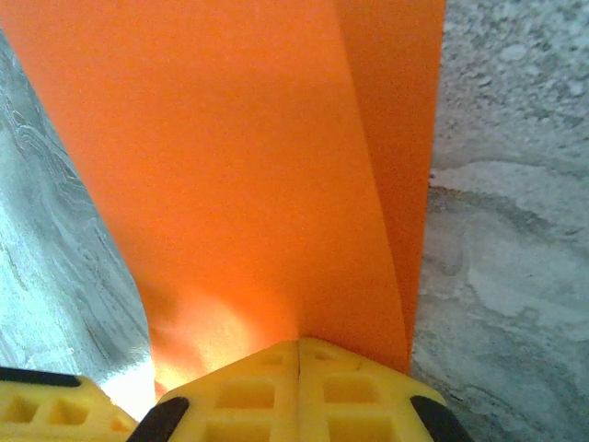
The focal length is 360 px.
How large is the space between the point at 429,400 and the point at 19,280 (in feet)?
0.854

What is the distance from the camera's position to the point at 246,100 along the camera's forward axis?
0.262 ft

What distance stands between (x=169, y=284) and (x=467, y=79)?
4.09 inches

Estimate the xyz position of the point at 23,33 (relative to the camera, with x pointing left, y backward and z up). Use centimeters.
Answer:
(9.3, -12.2, 6.4)

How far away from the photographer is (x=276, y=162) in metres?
0.081

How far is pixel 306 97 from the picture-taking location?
7.2 cm

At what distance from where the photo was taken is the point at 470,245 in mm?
66

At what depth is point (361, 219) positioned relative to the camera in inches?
2.92

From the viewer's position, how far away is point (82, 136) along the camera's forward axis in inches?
4.80

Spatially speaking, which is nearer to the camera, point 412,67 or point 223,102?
point 412,67

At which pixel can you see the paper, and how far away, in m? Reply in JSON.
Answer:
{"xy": [259, 166], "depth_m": 0.084}

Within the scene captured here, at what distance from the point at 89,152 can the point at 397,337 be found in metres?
0.114

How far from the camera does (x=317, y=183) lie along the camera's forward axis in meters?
0.077

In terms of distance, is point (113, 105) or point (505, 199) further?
point (113, 105)

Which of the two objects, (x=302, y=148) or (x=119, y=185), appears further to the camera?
(x=119, y=185)

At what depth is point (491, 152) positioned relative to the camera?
2.41 inches

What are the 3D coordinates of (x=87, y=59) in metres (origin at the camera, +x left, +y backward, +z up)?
(0.062, -0.106, 0.048)

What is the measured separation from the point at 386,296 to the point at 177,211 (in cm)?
6.5
